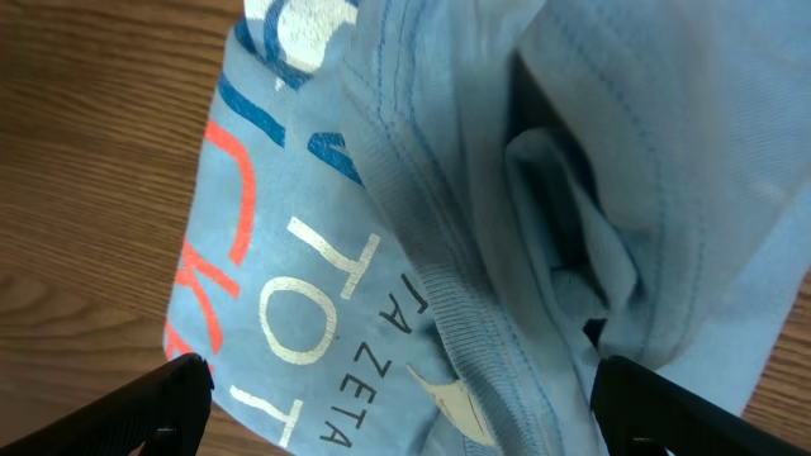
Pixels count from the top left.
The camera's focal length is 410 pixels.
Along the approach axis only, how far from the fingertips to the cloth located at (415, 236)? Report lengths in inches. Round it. Roughly 1 in.
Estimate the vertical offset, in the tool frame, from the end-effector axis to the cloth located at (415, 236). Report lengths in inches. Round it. 1 in up.
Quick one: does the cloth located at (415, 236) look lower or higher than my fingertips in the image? Higher.
